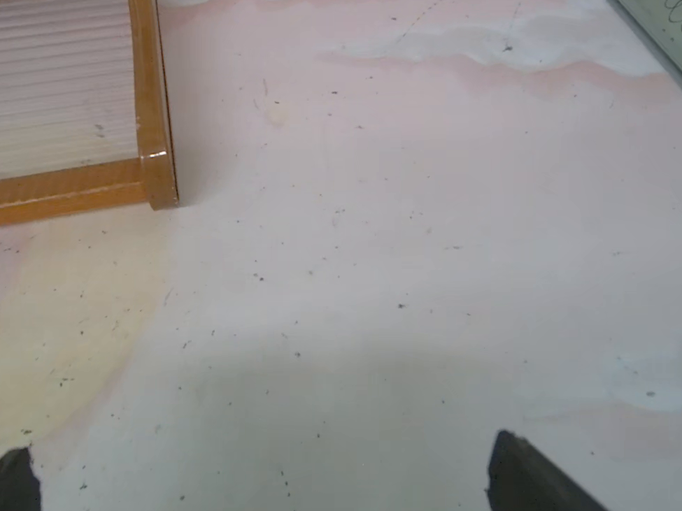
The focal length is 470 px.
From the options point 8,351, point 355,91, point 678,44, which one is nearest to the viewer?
point 8,351

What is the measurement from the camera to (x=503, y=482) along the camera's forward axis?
0.332ft

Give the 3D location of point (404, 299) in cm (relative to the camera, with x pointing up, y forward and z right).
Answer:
(-1.5, 19.1, 2.3)

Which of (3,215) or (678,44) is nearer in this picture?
(3,215)

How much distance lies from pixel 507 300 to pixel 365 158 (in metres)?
0.083

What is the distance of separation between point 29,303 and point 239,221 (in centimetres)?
8.8

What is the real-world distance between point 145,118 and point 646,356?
0.656 feet

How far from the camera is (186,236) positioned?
19.0 cm

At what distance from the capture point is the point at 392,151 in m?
0.230

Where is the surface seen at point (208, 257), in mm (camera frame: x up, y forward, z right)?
(-1, 187, -55)

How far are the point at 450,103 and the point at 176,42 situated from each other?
15.8cm

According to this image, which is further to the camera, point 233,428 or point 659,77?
point 659,77

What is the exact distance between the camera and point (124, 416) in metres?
0.154

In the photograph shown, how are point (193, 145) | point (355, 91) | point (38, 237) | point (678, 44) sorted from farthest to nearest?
point (678, 44)
point (355, 91)
point (193, 145)
point (38, 237)

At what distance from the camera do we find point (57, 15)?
24.9 cm

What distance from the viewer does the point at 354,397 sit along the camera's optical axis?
0.169m

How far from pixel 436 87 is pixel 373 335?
0.466ft

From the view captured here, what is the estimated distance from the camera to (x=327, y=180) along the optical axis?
0.216m

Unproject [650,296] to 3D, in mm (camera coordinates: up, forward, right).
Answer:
(-13, 207, 116)

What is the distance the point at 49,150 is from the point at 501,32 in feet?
0.865

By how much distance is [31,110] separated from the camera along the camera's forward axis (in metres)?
0.209

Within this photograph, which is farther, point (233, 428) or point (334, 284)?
point (334, 284)

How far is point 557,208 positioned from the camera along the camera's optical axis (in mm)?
224
